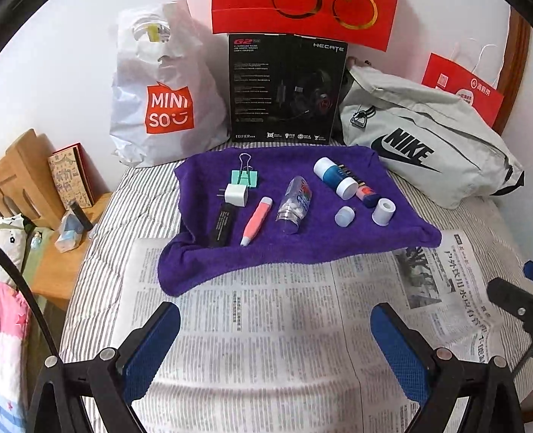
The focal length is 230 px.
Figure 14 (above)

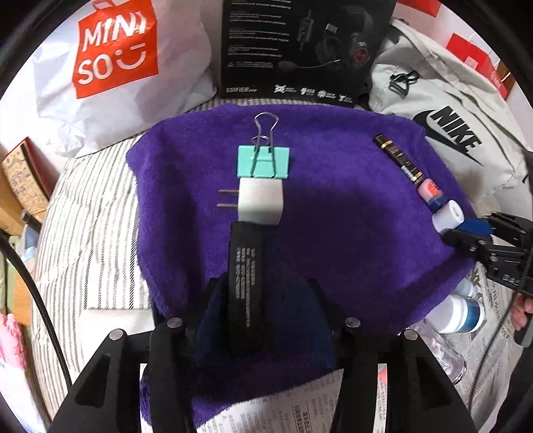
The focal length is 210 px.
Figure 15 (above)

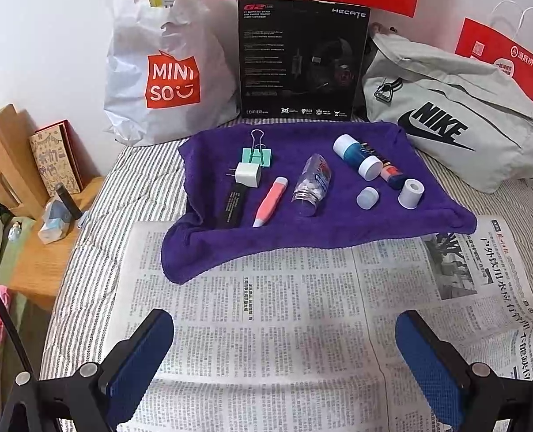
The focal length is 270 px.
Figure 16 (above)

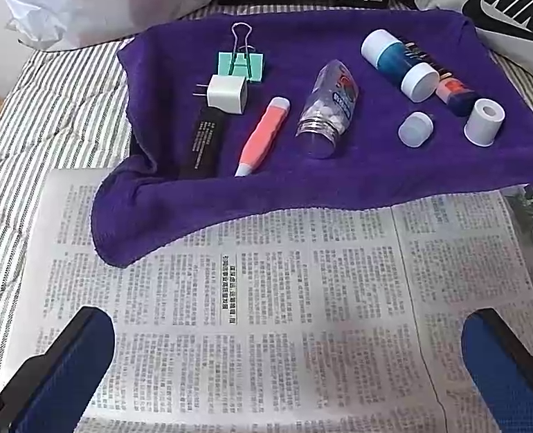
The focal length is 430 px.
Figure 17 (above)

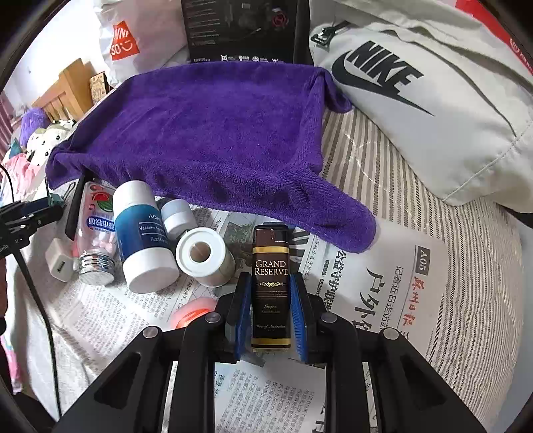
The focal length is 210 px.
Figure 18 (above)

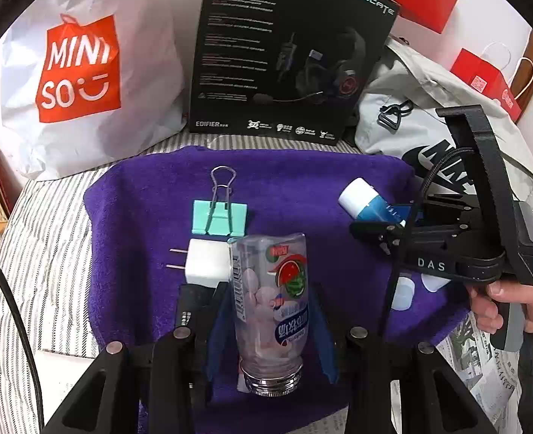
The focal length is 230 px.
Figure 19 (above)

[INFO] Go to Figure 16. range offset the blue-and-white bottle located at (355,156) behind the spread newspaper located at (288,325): 12.1 cm
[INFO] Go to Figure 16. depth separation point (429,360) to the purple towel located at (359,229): 21.5 cm
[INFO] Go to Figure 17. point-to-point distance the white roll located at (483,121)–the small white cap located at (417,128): 6.2 cm
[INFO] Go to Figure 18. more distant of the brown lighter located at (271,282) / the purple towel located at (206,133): The purple towel
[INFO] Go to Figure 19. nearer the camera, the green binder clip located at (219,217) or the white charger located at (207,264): The white charger
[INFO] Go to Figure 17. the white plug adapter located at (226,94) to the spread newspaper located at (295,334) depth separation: 8.1 cm
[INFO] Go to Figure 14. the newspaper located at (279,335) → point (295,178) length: 21.4 cm
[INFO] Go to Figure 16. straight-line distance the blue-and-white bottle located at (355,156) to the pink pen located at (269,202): 14.5 cm
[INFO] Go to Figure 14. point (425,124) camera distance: 33.8 cm
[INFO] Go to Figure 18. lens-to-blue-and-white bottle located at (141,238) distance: 10.5 cm
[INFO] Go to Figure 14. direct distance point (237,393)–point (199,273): 14.4 cm
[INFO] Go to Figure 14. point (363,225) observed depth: 32.7 cm
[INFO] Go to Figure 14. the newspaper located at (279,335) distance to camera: 22.5 cm
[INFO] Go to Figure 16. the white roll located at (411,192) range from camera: 31.9 cm
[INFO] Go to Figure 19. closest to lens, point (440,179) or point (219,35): Point (219,35)
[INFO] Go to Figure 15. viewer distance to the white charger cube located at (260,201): 12.8 cm
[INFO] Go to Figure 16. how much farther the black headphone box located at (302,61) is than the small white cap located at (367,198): 8.2 cm
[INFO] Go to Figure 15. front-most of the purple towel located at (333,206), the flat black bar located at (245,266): The flat black bar
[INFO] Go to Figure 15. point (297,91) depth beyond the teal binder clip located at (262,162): 7.6 cm
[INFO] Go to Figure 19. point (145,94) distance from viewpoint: 17.2 cm
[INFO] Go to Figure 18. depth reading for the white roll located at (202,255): 11.2 cm
